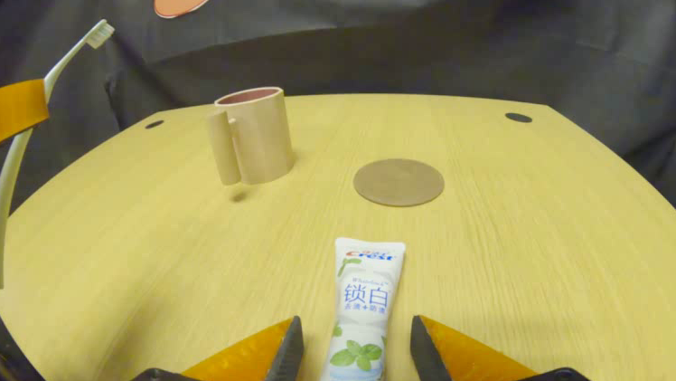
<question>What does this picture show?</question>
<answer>A gripper is positioned over a tube of Crest toothpaste on a light wooden table, with a mug and a round brown disc farther back and a toothbrush at the left edge.</answer>
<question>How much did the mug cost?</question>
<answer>Can't tell from the photo.</answer>
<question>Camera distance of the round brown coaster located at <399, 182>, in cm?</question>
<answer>29 cm</answer>
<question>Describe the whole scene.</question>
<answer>A light wooden table stands in front of dark fabric, with a pinkish-beige mug, a flat round brown disc and a white toothpaste tube on it. The gripper's orange and black fingers are at the bottom of the view, on either side of the tube. On the left, a white toothbrush is partly in view beside an orange piece.</answer>
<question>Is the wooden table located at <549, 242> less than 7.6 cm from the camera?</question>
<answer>no</answer>
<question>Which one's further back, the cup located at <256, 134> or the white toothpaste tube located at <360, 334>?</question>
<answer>the cup</answer>
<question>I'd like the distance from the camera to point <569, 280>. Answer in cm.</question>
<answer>15 cm</answer>
